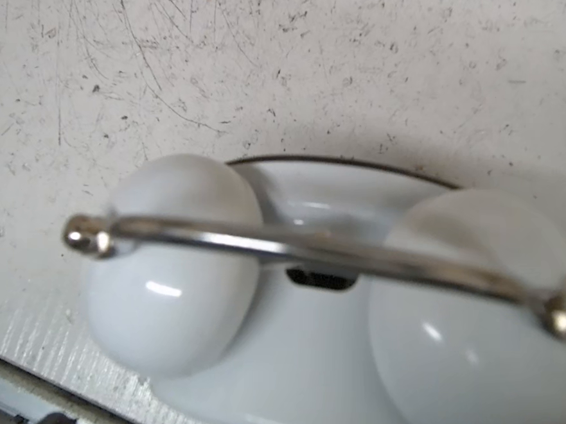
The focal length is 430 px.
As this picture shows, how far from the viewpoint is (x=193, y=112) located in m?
0.184

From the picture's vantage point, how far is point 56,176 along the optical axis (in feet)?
0.622

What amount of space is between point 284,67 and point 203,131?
0.043 m

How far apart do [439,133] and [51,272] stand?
0.543 ft

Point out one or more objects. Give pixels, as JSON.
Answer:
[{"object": "white twin-bell clock", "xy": [311, 385]}]

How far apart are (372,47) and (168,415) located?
6.15 inches

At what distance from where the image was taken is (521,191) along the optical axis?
156mm

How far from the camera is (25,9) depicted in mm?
211

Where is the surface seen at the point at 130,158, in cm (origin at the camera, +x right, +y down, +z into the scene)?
(-6.5, -2.2, 18.5)

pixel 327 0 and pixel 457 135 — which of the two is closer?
pixel 457 135

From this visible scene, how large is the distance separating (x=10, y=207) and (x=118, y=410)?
96mm

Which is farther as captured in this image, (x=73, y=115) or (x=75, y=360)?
(x=73, y=115)

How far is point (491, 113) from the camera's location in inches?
6.40

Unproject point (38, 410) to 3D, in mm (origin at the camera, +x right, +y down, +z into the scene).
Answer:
(-95, 72, 171)

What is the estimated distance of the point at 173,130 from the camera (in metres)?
0.184

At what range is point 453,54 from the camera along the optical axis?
0.556ft

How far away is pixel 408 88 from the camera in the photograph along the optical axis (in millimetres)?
170
